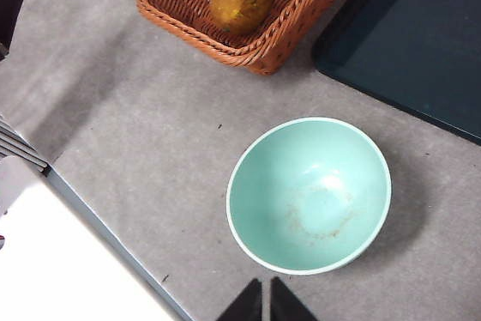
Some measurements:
Q: I'm curious, is the teal bowl seen at x=309, y=190 wider than 5.5 cm? (yes/no)
A: Yes.
Q: To drag the basket seen at x=261, y=51 across to the teal bowl seen at x=309, y=190, does it go up or down in the image?
A: Down.
